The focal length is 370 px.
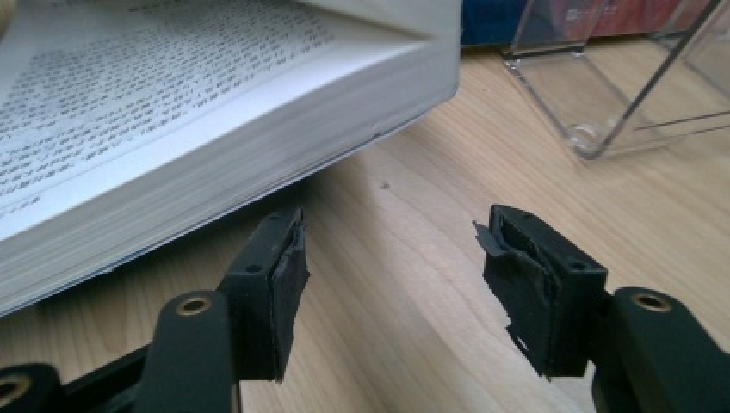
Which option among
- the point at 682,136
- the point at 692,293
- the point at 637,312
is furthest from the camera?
the point at 682,136

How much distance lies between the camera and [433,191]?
6.30 inches

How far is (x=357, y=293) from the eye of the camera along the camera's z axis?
0.438 feet

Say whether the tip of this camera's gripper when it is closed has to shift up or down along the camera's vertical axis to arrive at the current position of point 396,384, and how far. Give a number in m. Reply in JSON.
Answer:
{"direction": "down", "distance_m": 0.047}

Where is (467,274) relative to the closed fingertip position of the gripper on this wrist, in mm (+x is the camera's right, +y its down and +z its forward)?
(30, 17, 26)

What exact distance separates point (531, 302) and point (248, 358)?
5.7 centimetres

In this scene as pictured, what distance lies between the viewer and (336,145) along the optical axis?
0.363ft

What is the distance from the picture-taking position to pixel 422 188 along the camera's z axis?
0.161 meters

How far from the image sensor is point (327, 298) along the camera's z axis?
0.132 metres

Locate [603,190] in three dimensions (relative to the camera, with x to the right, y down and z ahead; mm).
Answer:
(104, -8, 161)

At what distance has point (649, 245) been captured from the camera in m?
0.145

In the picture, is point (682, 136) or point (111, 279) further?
point (682, 136)

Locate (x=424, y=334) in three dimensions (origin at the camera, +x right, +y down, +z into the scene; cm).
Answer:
(2.1, 4.3, 12.6)

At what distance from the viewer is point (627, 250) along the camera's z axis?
0.144 meters

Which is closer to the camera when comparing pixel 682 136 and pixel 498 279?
pixel 498 279

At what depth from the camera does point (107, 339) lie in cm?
12.3

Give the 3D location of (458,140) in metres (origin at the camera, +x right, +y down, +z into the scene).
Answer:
(0.045, -0.032, 0.178)

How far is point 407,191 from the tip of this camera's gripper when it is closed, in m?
0.051

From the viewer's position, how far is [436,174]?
0.165 metres

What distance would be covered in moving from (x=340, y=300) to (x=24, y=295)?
0.090m

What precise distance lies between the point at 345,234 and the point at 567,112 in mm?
131

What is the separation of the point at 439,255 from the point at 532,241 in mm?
66

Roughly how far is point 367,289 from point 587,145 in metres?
0.126

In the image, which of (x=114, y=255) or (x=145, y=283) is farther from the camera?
(x=145, y=283)

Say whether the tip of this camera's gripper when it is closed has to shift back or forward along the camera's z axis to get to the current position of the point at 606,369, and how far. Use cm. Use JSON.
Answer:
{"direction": "back", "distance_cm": 4.8}

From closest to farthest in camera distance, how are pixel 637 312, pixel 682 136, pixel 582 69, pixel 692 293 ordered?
1. pixel 637 312
2. pixel 692 293
3. pixel 682 136
4. pixel 582 69

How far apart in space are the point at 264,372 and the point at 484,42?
0.660 feet
